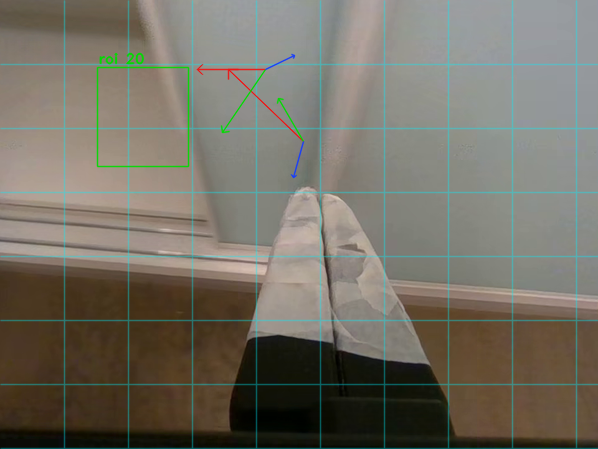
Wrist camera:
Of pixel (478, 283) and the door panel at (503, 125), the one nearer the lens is the door panel at (503, 125).
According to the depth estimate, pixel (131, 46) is 82.4 cm from the camera.
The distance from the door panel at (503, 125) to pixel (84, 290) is 65.9 cm.
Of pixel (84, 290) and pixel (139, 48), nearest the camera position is pixel (84, 290).
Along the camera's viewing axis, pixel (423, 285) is 67.2 cm out.
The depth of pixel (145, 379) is 61.4 cm.
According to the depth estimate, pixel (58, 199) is 66.8 cm from the camera.
